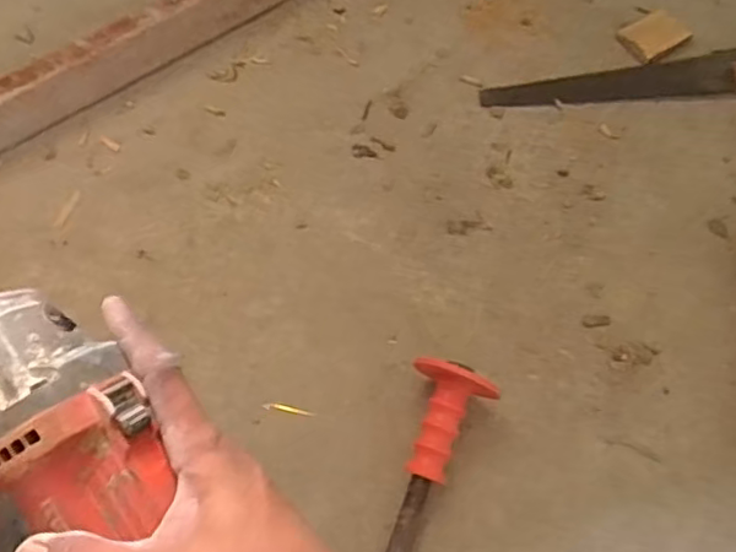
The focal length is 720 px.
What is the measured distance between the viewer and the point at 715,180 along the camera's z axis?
752mm

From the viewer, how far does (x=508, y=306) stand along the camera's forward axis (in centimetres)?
67.5

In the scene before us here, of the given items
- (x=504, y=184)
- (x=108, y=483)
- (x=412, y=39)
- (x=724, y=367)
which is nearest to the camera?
(x=108, y=483)

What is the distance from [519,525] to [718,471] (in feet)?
0.609

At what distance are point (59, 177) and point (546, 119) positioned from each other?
0.515 meters

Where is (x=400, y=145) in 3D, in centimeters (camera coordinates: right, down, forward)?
(3.4, -13.7, 75.6)

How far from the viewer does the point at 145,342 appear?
1.061 ft

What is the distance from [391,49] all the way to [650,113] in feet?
0.963

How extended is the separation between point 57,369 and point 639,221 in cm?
60.5

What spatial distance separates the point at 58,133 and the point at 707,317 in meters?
0.672

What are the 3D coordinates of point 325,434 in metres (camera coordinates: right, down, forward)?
(-0.037, 0.138, 0.622)

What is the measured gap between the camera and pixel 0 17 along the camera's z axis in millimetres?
803

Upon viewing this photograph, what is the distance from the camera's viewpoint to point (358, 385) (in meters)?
0.642

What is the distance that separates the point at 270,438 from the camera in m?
0.617

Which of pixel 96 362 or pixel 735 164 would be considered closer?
pixel 96 362

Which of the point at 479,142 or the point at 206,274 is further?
the point at 479,142

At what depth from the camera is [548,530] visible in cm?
59.2

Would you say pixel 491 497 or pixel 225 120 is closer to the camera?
pixel 491 497

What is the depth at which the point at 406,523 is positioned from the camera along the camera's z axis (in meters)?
0.574

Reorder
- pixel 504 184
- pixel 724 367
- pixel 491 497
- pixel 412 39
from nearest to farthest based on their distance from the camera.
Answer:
1. pixel 491 497
2. pixel 724 367
3. pixel 504 184
4. pixel 412 39

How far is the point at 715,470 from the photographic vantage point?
0.628 metres

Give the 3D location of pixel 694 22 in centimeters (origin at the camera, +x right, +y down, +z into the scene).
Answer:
(37.9, -29.4, 83.6)

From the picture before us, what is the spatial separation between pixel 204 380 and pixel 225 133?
0.271 metres
